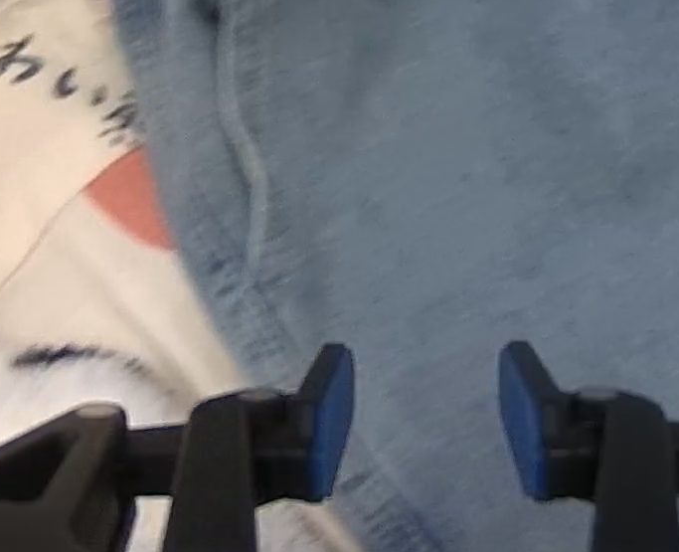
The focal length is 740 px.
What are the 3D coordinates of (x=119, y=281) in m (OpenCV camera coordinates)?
(-0.070, 0.003, 0.230)

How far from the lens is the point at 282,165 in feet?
0.734

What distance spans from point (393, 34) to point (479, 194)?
5.8 centimetres

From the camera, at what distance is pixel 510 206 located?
22.4 centimetres

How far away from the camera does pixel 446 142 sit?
227 millimetres

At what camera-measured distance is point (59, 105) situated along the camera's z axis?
0.238 meters

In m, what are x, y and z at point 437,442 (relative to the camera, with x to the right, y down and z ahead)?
(0.027, 0.048, 0.210)

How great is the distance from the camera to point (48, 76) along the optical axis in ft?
0.789

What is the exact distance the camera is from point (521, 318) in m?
0.218

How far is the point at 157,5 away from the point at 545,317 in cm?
15.5

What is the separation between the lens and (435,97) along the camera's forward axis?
228 millimetres

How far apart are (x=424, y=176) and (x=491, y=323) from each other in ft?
0.162

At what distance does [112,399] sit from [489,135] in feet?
0.449

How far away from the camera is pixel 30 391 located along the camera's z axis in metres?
0.189

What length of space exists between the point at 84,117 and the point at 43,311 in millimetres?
66

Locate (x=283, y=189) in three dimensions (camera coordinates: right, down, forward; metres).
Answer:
(-0.017, -0.026, 0.223)

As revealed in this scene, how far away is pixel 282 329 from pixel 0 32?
155 mm

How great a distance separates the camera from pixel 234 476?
0.083 meters
